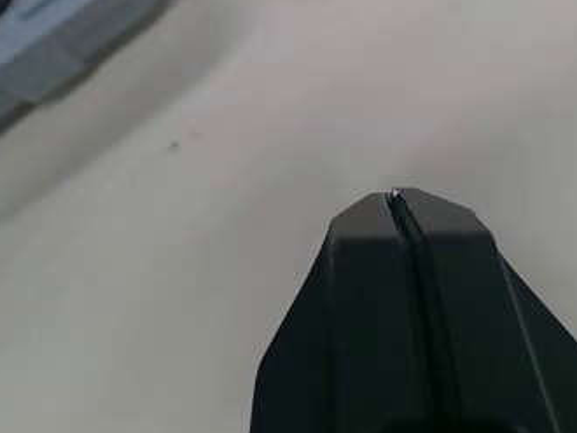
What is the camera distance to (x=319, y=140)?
125 millimetres

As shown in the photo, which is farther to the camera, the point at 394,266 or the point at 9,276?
the point at 9,276

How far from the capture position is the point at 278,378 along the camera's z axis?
0.214ft

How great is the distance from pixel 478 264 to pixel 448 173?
0.05 metres

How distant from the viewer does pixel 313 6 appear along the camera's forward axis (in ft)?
0.43

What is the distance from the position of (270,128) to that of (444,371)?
75 mm

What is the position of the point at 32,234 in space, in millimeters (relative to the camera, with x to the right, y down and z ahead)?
(-48, 3, 132)

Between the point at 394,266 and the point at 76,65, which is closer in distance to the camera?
the point at 394,266

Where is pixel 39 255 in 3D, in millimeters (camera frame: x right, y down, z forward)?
(-46, 7, 131)

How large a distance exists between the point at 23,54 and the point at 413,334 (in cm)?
9.5

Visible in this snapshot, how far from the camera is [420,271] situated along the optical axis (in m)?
0.07

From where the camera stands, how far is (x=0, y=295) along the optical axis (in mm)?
130

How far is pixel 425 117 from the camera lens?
0.12 m

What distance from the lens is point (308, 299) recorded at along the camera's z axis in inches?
2.83

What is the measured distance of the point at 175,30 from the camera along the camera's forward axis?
0.14 metres

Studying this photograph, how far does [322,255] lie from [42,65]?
8.2 centimetres

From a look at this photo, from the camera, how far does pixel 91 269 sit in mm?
128

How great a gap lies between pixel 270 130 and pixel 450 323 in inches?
2.80

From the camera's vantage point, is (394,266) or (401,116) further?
(401,116)

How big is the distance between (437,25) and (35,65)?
0.252 feet

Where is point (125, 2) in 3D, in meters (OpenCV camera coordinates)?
(-0.031, -0.041, 0.129)
